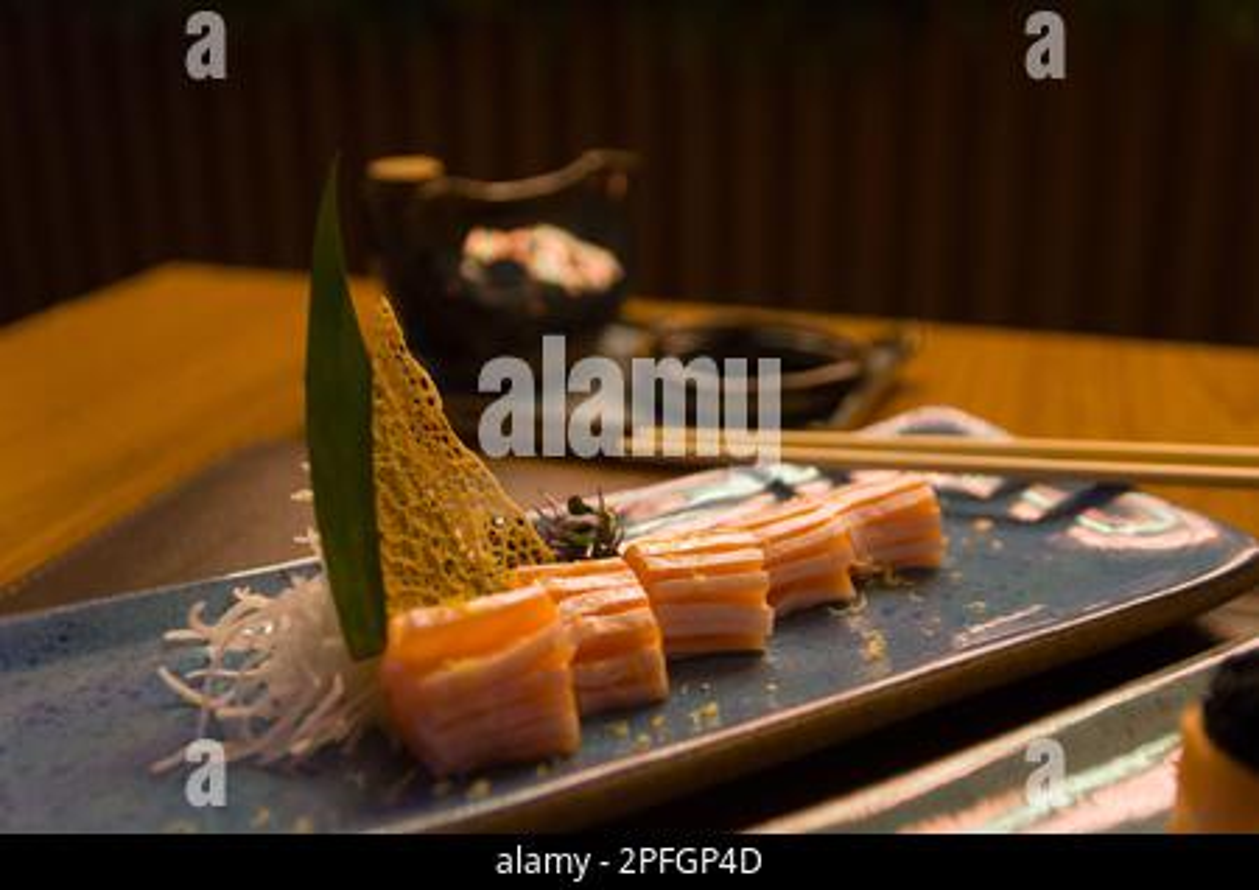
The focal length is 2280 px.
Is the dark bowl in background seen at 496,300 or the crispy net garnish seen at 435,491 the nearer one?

The crispy net garnish.

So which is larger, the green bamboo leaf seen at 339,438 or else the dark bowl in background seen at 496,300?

The green bamboo leaf.

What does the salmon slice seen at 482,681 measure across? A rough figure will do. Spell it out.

Four centimetres.

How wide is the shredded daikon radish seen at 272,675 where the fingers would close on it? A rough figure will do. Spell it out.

Five centimetres.

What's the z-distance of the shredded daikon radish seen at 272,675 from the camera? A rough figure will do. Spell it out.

Fifty-two centimetres.

